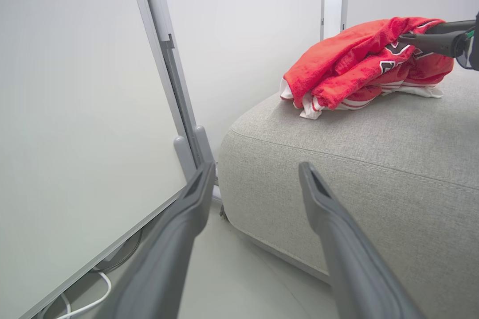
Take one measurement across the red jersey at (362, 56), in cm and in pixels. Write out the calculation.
Real size ≈ 12.2 cm
Opposite edges: (357, 24), (371, 101)
Size in the image = √((371 - 357)² + (101 - 24)²) = 78 px
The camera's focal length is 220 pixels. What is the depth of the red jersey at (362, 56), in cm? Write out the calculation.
Depth = focal length · real size / size in the image = 220 · 12.2 / 78 = 34.4 cm
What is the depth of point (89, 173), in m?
0.462
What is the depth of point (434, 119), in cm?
29.5
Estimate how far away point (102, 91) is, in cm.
45.2
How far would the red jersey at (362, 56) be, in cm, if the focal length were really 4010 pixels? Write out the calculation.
Depth = focal length · real size / size in the image = 4010 · 12.2 / 78 = 627.2 cm
